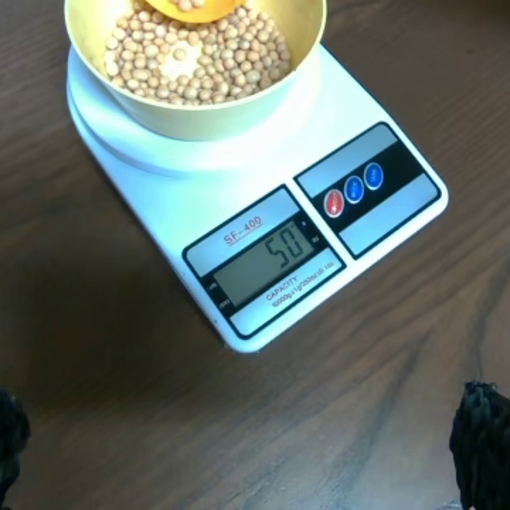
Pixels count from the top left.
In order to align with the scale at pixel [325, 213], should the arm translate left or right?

Going by the photo, right.

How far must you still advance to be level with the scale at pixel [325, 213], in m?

The scale at pixel [325, 213] is 0.161 m ahead.

